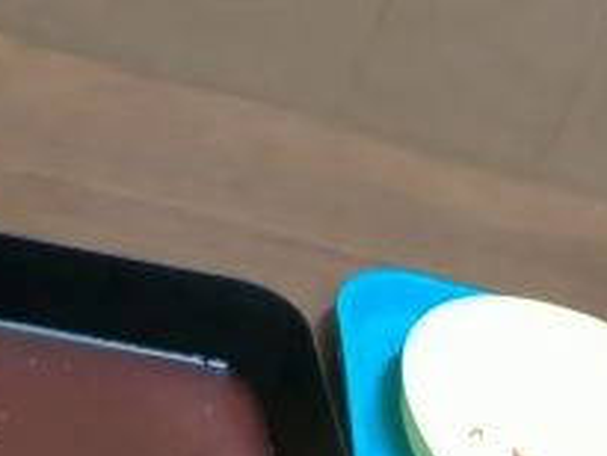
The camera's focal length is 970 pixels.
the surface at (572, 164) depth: 69 cm.
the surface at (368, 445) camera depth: 38 cm.
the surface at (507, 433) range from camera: 41 cm.
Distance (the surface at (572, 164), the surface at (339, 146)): 18 cm.
